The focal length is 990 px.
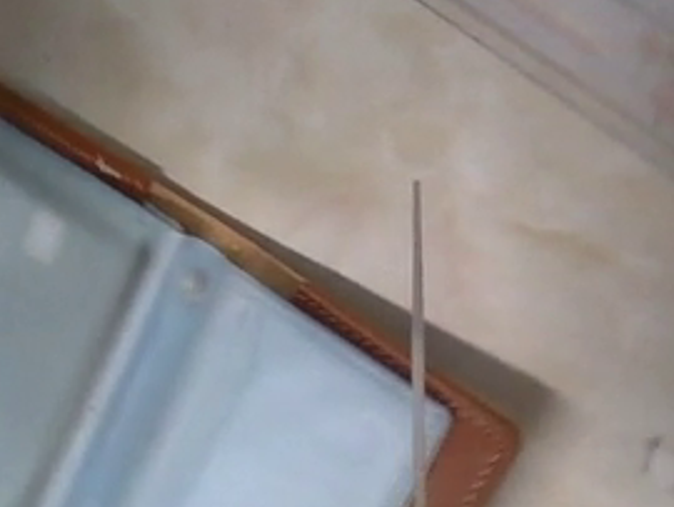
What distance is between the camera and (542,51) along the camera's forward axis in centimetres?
19.2

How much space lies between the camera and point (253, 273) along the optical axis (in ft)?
0.704

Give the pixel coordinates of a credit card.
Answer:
(418, 413)

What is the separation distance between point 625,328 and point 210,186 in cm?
9.5

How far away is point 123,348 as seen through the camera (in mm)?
218

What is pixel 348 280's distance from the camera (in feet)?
0.685

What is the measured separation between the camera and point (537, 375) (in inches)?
7.59

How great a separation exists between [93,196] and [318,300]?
0.057m

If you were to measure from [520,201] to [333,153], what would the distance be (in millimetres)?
42

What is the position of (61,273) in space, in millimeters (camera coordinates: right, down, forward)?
(-61, 5, 225)

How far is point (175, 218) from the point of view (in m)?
0.223

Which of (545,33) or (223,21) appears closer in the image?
(545,33)

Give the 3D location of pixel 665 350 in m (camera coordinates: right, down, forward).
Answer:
(0.063, 0.019, 0.183)

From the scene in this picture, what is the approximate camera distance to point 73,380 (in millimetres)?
222

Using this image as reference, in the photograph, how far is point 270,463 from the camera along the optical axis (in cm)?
19.7

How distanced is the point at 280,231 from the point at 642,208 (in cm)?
7.7

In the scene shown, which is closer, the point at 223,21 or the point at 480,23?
the point at 480,23
